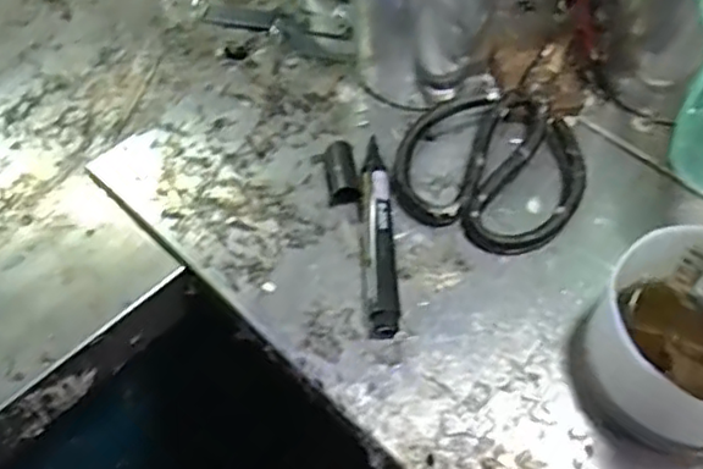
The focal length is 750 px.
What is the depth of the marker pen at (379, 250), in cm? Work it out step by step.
Edge pixels: (370, 139), (387, 339)
Physical size across the line of sight ≈ 11.1 cm
Size in the image = √((387 − 370)² + (339 − 139)²) = 201 px
Distance = focal length × physical size ÷ size in the image = 750 × 11.1 ÷ 201 = 41.4 cm
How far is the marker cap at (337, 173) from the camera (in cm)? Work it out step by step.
Edge pixels: (330, 143), (344, 204)
Physical size across the line of sight ≈ 3.6 cm
Size in the image = √((344 − 330)² + (204 − 143)²) = 63 px
Distance = focal length × physical size ÷ size in the image = 750 × 3.6 ÷ 63 = 42.9 cm
